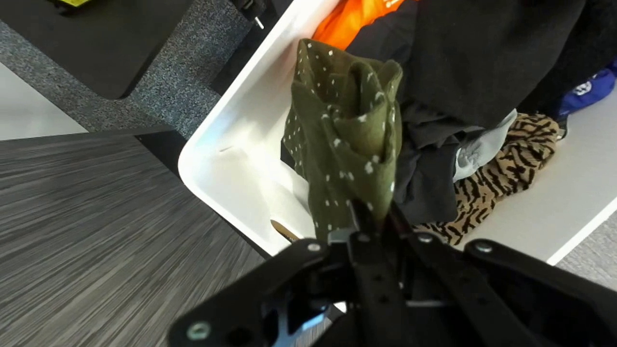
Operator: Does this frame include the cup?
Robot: Nope.
Operator: Which is the more distant of the point at column 189, row 54 and the point at column 214, row 172?
Robot: The point at column 189, row 54.
Operator: Locate the tiger-striped cloth and estimate the distance from the camera (mm).
Robot: column 518, row 161, 368mm
